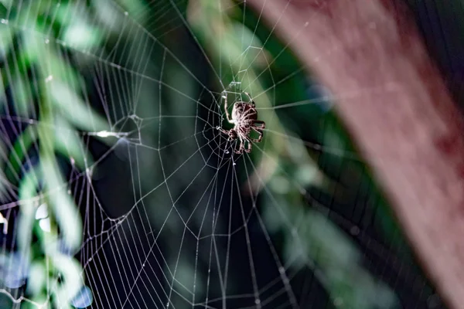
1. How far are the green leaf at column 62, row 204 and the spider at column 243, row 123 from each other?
90 millimetres
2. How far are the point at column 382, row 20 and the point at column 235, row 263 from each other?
146 millimetres
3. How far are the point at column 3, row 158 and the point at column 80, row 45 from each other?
64 millimetres
